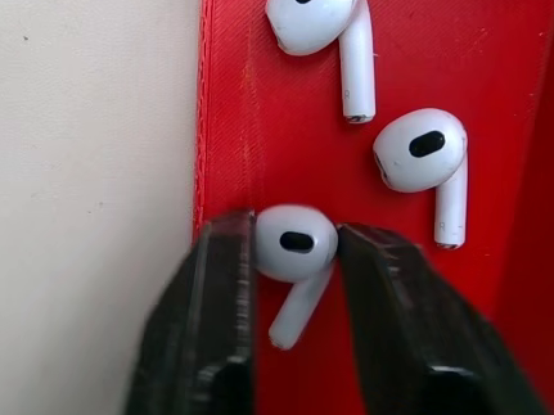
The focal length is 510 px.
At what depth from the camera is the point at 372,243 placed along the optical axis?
3.43 inches

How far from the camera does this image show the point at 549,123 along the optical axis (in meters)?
0.102

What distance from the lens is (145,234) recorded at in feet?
0.351

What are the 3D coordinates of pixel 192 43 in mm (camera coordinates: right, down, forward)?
(-17, -32, 99)

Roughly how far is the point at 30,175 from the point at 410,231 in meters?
0.080

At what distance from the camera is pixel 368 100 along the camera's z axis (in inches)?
3.82

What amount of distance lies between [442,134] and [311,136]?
0.025 metres

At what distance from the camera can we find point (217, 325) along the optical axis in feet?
0.206

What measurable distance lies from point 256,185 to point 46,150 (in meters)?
0.043

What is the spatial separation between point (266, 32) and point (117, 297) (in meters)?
0.064

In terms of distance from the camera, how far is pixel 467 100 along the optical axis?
10.5cm

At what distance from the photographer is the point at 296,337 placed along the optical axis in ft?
0.356

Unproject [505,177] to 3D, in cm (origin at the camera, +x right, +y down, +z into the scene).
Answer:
(4.9, -0.6, 10.9)

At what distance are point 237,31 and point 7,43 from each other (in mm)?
44

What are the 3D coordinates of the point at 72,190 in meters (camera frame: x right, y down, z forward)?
(-0.042, -0.003, 0.103)

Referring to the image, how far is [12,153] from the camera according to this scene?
100mm

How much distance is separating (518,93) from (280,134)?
0.050m

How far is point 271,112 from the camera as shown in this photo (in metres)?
0.101
